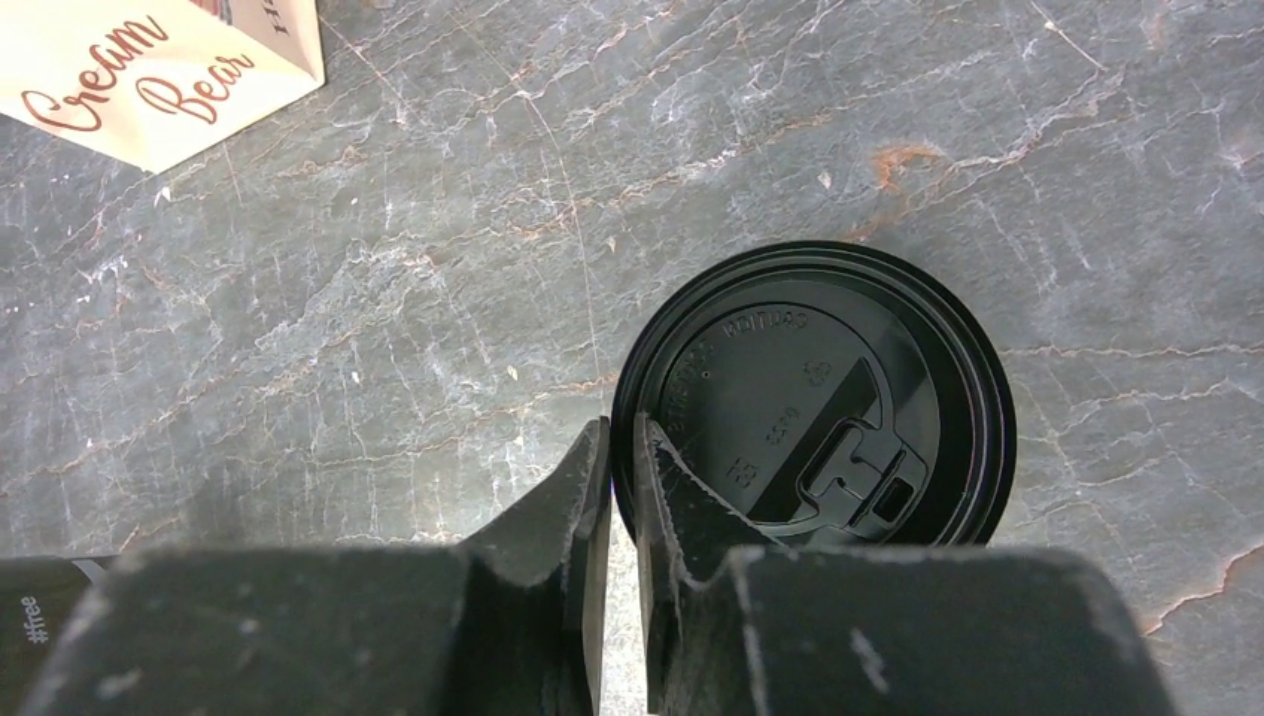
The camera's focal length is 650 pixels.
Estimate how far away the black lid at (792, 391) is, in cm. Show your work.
True span ≈ 8.4 cm
Edges: (619, 384), (1011, 401)
Span in pixels = √((1011 − 619)² + (401 − 384)²) = 392 px
Distance = focal length × true span / span in pixels = 650 × 8.4 / 392 = 13.9 cm
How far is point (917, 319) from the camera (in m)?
0.139
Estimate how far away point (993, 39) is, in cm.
18.7
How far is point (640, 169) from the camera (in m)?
0.223
